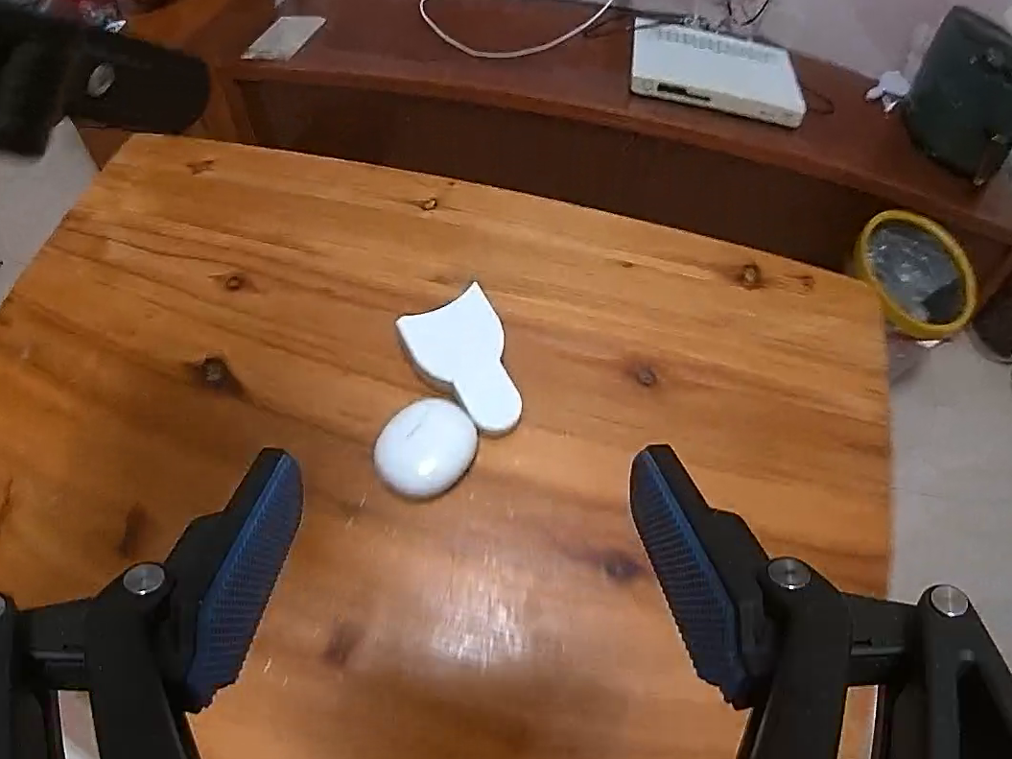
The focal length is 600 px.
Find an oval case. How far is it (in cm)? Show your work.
Location: (425, 448)
Edges: (388, 486), (464, 410)
Size in pixels = sqrt((464 - 388)^2 + (486 - 410)^2) = 107 px
Actual size ≈ 5.5 cm
Distance = focal length * actual size / size in pixels = 600 * 5.5 / 107 = 30.8 cm
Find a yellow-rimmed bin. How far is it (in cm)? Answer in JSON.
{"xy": [916, 272], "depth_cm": 84.2}
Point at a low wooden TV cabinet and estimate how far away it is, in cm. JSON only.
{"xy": [555, 103], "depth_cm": 96.2}
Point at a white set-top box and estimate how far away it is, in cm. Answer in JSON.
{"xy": [717, 72], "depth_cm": 94.4}
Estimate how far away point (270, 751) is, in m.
0.213
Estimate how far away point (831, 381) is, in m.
0.324
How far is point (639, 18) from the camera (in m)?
1.058
